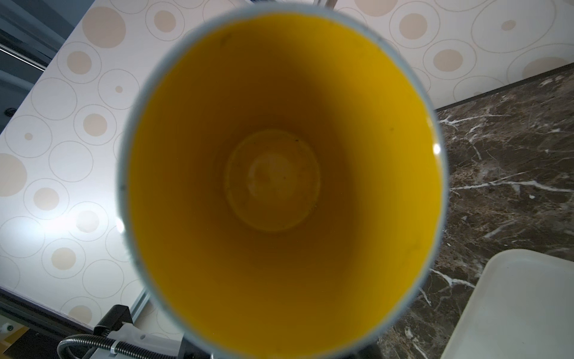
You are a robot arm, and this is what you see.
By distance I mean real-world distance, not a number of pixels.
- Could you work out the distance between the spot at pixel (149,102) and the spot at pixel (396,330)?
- 45.2 cm
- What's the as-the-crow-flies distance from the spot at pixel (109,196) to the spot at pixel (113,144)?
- 13.7 cm
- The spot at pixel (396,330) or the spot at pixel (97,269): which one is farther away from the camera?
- the spot at pixel (97,269)
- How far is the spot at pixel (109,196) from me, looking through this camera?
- 56.2 cm
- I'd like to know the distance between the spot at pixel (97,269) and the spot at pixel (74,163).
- 28.4 cm
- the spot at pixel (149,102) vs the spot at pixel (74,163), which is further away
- the spot at pixel (74,163)
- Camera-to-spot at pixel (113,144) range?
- 55.9 cm
